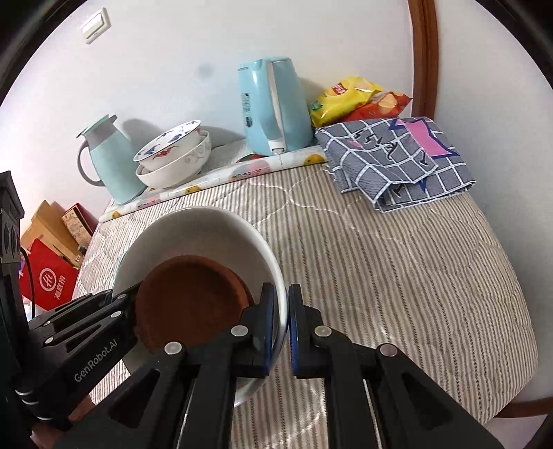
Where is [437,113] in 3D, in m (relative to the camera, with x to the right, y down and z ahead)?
(0.447, -0.351, 0.411)

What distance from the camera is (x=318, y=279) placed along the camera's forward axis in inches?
10.15

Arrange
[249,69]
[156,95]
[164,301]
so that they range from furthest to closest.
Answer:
1. [156,95]
2. [249,69]
3. [164,301]

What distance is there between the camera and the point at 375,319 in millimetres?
213

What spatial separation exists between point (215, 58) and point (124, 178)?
0.37 m

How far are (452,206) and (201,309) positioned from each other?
39.4cm

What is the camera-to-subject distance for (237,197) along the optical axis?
1.236 feet

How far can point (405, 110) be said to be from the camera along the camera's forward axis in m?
0.48

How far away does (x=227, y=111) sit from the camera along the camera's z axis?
1.533ft

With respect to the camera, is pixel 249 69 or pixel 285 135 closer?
pixel 249 69

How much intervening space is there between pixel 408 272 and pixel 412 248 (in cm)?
4.0

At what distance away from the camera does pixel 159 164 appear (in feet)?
1.21

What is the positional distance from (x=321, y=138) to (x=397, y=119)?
0.525 ft

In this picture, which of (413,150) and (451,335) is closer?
(451,335)

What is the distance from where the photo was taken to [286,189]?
36.8 cm

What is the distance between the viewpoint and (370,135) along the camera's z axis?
32.5 centimetres

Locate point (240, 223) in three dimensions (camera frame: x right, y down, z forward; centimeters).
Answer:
(-2.2, -0.6, 11.3)
